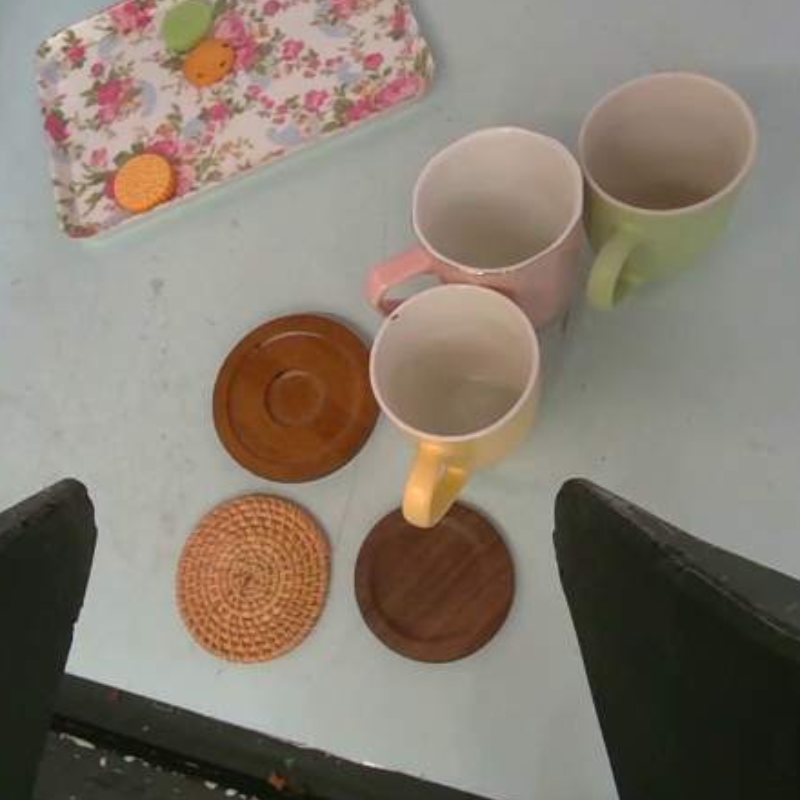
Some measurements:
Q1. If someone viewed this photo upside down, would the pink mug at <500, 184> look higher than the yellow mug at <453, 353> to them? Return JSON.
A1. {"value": "no"}

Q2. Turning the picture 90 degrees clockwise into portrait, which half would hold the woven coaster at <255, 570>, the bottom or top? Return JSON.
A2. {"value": "top"}

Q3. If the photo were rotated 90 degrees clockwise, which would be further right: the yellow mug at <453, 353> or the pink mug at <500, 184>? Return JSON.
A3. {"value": "the pink mug"}

